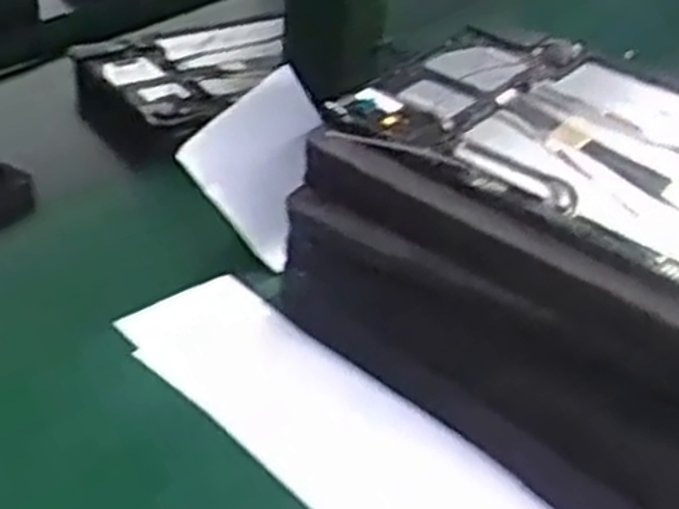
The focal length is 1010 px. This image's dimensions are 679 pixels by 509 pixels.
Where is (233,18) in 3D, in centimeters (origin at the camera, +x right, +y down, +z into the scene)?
(-9.0, -20.1, 87.1)

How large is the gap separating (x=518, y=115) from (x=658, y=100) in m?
0.07

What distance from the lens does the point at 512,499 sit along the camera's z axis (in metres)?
0.45

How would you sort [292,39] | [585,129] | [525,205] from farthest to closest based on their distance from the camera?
[292,39] → [585,129] → [525,205]

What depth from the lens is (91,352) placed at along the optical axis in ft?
1.67

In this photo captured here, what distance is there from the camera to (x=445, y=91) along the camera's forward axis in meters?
0.50

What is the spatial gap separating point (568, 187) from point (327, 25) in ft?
0.55

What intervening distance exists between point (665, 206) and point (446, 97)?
0.12 meters

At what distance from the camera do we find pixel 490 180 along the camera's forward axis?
0.44 metres

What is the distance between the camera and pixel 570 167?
458 millimetres

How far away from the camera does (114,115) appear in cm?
73.7

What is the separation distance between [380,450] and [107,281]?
0.18 m

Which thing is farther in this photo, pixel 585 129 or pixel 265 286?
pixel 265 286

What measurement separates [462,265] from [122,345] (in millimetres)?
185

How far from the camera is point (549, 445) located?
445mm

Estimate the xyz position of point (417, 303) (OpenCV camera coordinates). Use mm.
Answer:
(35, 22, 457)

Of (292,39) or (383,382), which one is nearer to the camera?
(383,382)

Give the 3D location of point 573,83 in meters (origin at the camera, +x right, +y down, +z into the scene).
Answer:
(0.120, -0.088, 0.522)

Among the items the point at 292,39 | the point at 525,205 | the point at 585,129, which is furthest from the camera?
the point at 292,39

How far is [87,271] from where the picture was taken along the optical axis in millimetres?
573

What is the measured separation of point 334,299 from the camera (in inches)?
19.79

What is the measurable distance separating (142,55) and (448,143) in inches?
15.31

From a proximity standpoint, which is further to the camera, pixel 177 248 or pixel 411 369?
pixel 177 248
